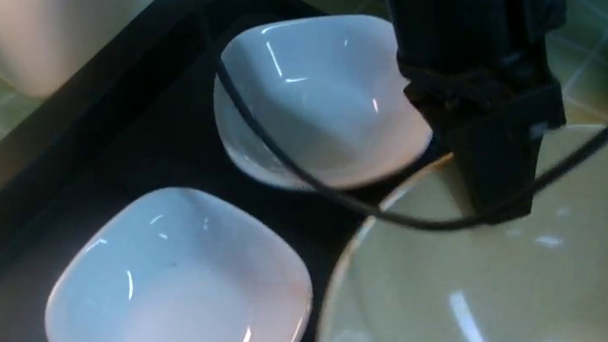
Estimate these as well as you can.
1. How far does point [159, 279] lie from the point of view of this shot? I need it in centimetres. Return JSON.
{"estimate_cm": 42.7}
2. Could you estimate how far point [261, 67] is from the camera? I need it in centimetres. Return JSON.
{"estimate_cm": 49.3}
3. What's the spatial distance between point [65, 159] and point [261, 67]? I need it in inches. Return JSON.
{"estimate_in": 5.4}
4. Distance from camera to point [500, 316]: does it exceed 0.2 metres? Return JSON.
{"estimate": true}
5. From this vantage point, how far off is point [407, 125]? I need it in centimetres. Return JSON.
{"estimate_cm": 46.3}
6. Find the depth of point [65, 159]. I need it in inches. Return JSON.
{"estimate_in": 17.5}
